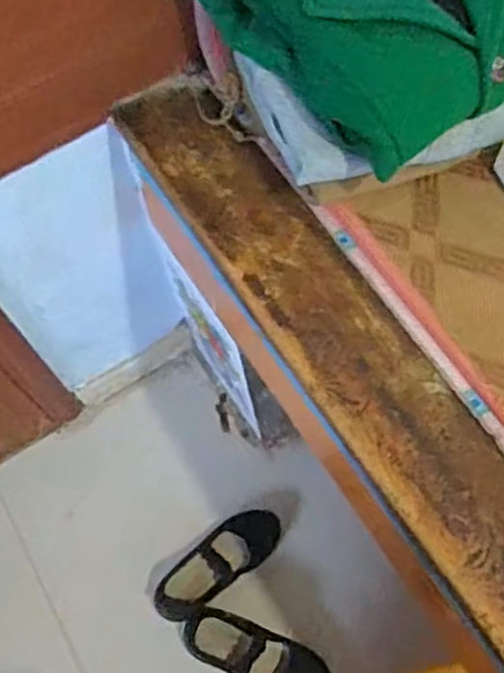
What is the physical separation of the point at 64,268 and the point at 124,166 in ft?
0.635

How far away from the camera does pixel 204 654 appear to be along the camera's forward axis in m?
1.165

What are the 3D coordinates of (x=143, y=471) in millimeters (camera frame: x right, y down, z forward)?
(-200, 249, 1363)

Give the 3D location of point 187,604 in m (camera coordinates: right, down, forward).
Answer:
(-0.104, 0.436, 1.202)

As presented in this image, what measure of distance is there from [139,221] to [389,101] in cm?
47.5

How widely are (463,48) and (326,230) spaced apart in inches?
8.70

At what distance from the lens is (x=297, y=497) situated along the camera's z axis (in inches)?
51.47

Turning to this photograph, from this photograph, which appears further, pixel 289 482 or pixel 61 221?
pixel 289 482

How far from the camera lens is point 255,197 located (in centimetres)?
80.7

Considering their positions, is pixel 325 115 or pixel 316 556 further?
pixel 316 556

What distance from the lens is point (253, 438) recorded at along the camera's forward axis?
1360mm

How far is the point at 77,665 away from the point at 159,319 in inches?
23.21

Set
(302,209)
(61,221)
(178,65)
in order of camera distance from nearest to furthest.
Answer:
1. (302,209)
2. (178,65)
3. (61,221)

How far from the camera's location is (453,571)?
2.021ft

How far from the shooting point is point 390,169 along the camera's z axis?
717mm

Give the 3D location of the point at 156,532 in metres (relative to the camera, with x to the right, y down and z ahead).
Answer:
(-0.169, 0.348, 1.314)

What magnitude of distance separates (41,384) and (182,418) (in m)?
0.268

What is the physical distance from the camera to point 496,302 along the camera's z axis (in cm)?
74.8

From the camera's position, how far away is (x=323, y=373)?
27.66 inches

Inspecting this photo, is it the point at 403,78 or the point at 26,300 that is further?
the point at 26,300

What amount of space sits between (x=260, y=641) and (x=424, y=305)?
2.260ft

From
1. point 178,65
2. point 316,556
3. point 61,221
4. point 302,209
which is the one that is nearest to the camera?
point 302,209

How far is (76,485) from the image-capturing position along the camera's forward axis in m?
1.359
